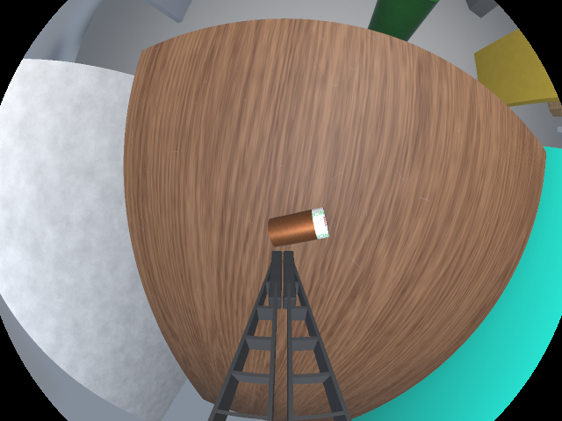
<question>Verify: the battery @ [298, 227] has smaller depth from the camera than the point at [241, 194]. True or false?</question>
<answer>true</answer>
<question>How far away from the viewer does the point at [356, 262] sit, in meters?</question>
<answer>Its depth is about 0.218 m.</answer>
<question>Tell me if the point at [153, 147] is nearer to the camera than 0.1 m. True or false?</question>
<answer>false</answer>
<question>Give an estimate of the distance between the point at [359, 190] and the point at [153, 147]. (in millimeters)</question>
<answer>Close to 297 mm.</answer>
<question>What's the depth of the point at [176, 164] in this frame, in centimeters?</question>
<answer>23.0 cm from the camera.</answer>
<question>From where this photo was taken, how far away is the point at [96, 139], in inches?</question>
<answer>It's about 10.8 in away.</answer>
